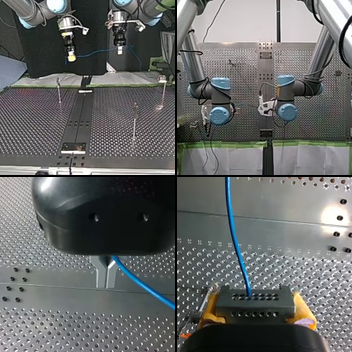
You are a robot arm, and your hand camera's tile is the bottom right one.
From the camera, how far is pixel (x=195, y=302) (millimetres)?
Its depth is about 469 millimetres.
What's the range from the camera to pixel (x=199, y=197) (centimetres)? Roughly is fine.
41 centimetres, roughly.
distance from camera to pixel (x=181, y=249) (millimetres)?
It's about 432 millimetres away.
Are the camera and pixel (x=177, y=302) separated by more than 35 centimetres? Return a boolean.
True
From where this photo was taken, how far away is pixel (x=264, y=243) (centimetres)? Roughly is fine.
44 centimetres or so.
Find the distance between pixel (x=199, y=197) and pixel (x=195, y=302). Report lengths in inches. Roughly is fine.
The distance is about 9 inches.
